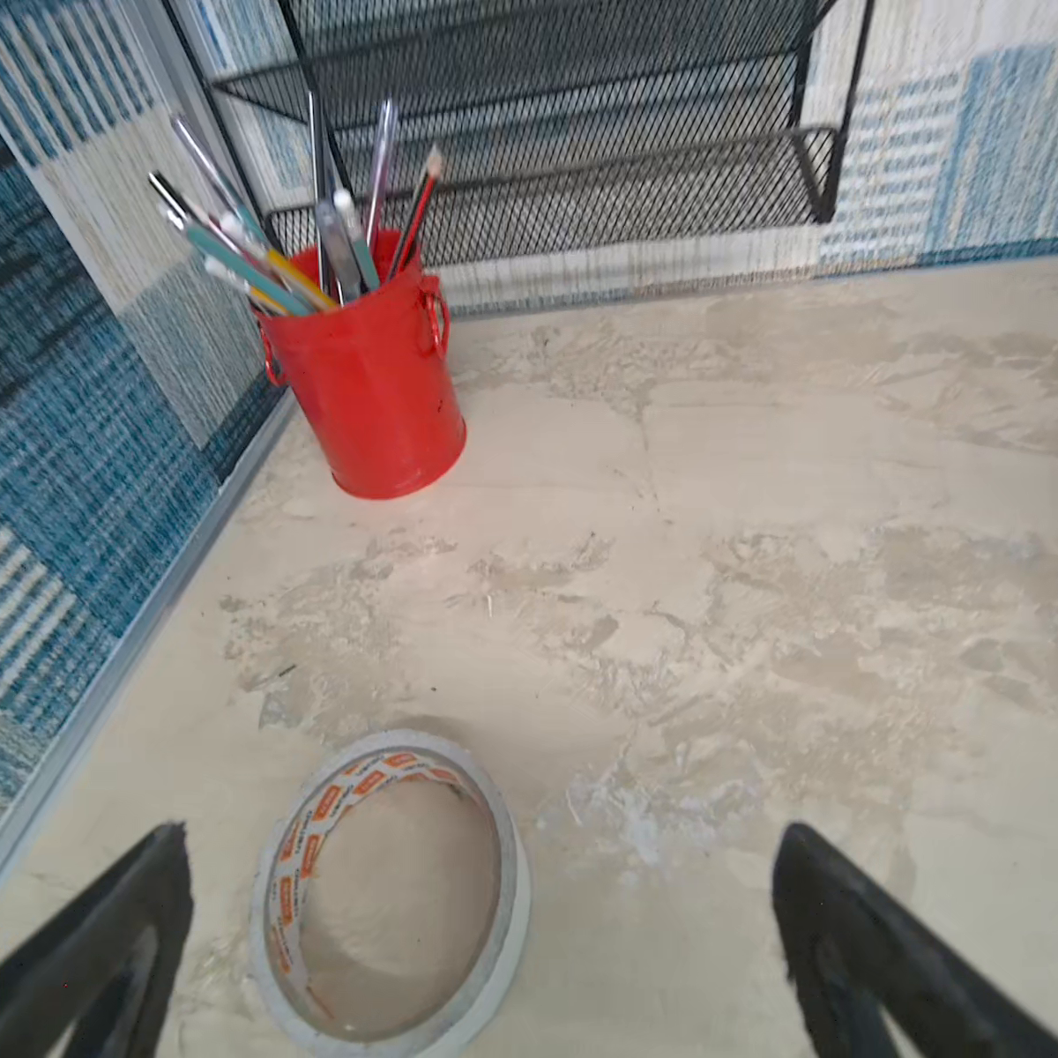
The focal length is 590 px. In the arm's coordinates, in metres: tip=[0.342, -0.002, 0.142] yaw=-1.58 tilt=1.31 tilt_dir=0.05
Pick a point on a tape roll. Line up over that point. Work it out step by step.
Tape roll: at (391, 758)
Spot straight below the gripper: (566, 1014)
Offset right in the image: about -0.057 m
Offset up in the image: about 0.070 m
Image right, in the arm's axes = (cos(yaw), sin(yaw)) = (cos(-1.58), sin(-1.58)) = (-0.009, -1.000)
Image up, in the arm's axes = (-sin(yaw), cos(yaw)) = (1.000, -0.009)
Move = offset right * image right + offset up * image up = -0.057 * (-0.009, -1.000) + 0.070 * (1.000, -0.009) = (0.071, 0.056) m
Goal = tip + move = (0.342, -0.002) + (0.071, 0.056) = (0.413, 0.054) m
Length of the move = sqrt(0.071^2 + 0.056^2) = 0.090 m
Already lined up (within 0.02 m)? 0.090 >= 0.02, so no
